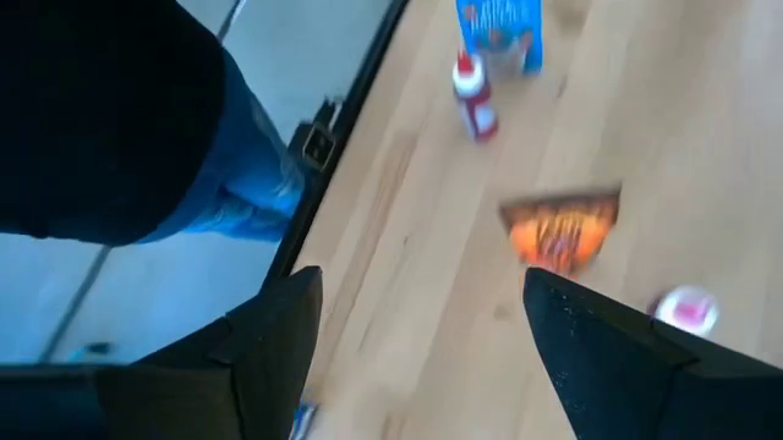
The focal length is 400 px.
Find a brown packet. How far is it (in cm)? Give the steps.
Position in the image: (558, 225)
Edge pixels: (511, 242), (610, 228)
Span in the image = √((610 − 511)² + (242 − 228)²) = 100 px
Real span ≈ 7.2 cm
Depth = focal length × real span ÷ span in the image = 400 × 7.2 ÷ 100 = 28.8 cm
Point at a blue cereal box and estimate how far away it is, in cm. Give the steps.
Position in the image: (498, 22)
Edge pixels: (464, 37), (541, 37)
Span in the image = 541 − 464 = 77 px
Real span ≈ 7.8 cm
Depth = focal length × real span ÷ span in the image = 400 × 7.8 ÷ 77 = 40.5 cm
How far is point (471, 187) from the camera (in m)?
0.422
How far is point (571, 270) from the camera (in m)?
0.347
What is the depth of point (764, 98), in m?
0.347
